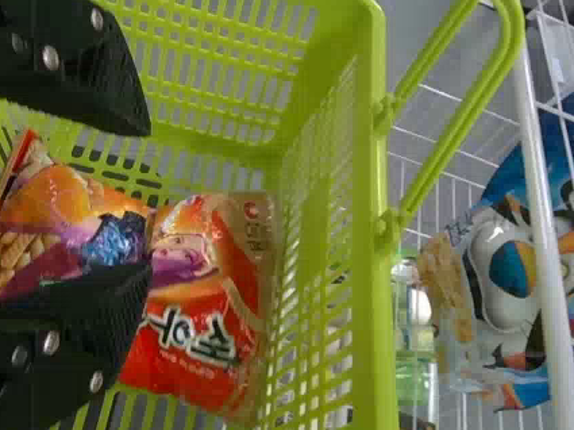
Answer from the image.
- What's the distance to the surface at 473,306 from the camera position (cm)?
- About 49 centimetres from the camera.
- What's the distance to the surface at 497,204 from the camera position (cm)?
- About 50 centimetres from the camera.
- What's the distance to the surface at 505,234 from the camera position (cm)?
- About 48 centimetres from the camera.
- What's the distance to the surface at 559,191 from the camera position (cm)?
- About 45 centimetres from the camera.
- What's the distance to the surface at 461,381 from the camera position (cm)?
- About 51 centimetres from the camera.
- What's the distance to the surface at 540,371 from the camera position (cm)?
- About 43 centimetres from the camera.
